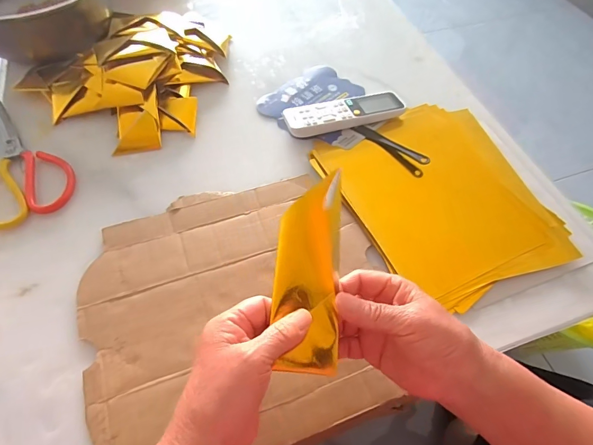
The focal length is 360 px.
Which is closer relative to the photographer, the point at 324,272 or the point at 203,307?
the point at 324,272

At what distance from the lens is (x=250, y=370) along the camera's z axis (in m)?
0.231

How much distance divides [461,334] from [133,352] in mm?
292

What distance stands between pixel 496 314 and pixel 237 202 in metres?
0.318

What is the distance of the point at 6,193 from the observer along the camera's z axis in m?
0.438

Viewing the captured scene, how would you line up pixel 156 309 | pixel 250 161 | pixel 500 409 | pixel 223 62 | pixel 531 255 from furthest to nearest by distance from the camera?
1. pixel 223 62
2. pixel 250 161
3. pixel 531 255
4. pixel 156 309
5. pixel 500 409

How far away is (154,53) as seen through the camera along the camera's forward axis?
52.7cm

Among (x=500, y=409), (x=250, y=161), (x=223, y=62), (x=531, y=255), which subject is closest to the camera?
(x=500, y=409)

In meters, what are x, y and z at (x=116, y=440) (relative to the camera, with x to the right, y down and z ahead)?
(-0.153, 0.185, 0.309)

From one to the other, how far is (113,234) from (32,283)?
92mm

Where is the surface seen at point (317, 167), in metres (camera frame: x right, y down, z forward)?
(0.029, -0.074, 0.483)

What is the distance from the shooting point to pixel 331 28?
2.251ft

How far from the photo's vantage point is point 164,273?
0.394 m

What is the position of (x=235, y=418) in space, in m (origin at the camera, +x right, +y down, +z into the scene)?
(-0.038, 0.123, 0.228)

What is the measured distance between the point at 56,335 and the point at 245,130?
0.337 m

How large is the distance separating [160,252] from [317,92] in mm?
344

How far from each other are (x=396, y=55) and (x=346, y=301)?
1.757 feet

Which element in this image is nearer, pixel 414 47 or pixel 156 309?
pixel 156 309

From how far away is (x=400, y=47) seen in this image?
0.660 meters

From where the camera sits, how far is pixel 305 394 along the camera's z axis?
333mm

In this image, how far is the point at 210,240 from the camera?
0.421 m

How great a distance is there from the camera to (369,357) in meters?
0.315
